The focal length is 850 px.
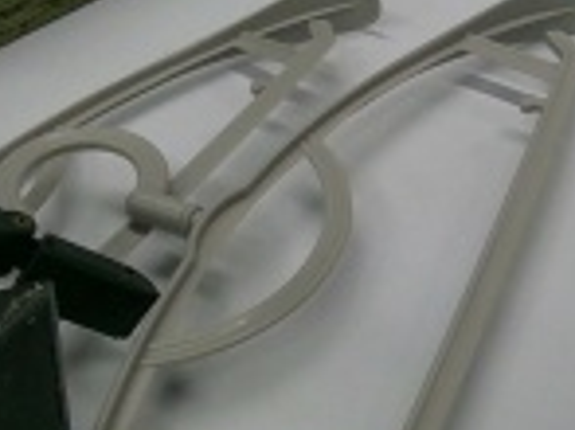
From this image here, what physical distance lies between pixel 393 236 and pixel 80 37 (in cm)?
24.4

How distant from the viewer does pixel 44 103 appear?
0.43 metres

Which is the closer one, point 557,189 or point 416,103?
point 557,189

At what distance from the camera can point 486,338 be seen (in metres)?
0.27

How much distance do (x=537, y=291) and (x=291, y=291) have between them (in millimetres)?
84

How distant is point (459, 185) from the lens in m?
0.33

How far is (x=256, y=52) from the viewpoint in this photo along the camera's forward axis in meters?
0.42

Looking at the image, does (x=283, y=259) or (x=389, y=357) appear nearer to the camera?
(x=389, y=357)

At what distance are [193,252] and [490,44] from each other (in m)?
0.18

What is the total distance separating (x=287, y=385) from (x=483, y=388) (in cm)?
6.1

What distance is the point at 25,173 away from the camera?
369 millimetres

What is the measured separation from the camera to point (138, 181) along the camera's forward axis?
331mm

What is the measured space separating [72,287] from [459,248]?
13.4 centimetres

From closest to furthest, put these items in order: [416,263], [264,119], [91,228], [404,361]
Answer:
[404,361], [416,263], [91,228], [264,119]

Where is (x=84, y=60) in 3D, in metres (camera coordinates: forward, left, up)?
(0.456, 0.103, 0.079)

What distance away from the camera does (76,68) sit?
1.475 feet

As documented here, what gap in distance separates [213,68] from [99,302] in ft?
0.61

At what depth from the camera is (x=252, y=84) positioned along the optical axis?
16.19 inches

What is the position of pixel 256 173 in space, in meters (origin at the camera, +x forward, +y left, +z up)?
(0.342, 0.011, 0.016)

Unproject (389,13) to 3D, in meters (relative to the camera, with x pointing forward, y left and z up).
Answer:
(0.449, -0.054, 0.105)

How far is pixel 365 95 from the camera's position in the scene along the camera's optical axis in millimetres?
380

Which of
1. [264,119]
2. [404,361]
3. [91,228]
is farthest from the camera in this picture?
[264,119]

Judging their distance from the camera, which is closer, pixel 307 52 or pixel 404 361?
pixel 404 361
